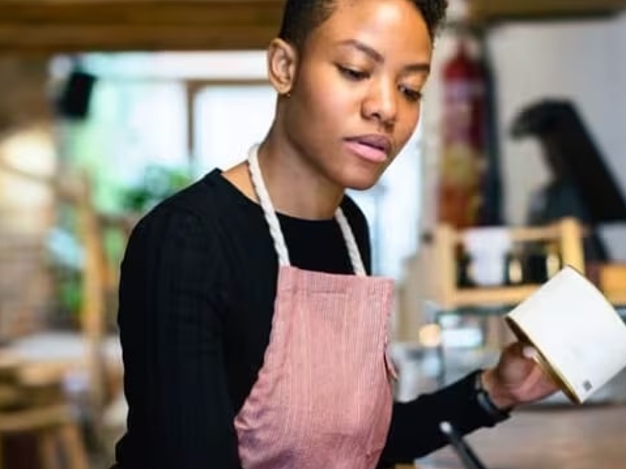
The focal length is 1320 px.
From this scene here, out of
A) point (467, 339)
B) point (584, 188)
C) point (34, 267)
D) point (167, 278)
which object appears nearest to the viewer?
point (167, 278)

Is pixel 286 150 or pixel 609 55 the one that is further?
pixel 609 55

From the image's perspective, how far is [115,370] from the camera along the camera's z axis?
23.8 ft

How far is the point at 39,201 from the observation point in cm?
974

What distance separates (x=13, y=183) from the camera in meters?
9.68

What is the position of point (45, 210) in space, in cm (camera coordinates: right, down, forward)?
(-195, -17, 976)

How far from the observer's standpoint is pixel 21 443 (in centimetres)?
661

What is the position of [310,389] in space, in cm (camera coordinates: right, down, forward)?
(0, 14, 118)

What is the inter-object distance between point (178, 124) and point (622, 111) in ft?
23.3

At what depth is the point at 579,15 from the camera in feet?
12.8

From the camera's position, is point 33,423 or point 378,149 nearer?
point 378,149

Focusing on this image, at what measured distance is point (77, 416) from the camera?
664 centimetres

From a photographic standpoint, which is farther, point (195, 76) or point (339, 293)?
point (195, 76)

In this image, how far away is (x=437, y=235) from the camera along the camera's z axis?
287 cm

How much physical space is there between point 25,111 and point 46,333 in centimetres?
160

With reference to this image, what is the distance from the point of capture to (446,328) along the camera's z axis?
2.05 metres

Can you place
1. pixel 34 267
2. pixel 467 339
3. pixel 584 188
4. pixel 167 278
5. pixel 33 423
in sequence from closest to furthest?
1. pixel 167 278
2. pixel 467 339
3. pixel 584 188
4. pixel 33 423
5. pixel 34 267

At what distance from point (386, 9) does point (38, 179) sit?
4531 mm

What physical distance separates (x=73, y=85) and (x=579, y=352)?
7.25 metres

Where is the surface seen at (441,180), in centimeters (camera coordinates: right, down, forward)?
(38, -16, 392)

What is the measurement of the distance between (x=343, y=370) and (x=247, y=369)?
0.09 metres

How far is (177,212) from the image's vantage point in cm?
115

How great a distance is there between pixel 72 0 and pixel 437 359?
454cm
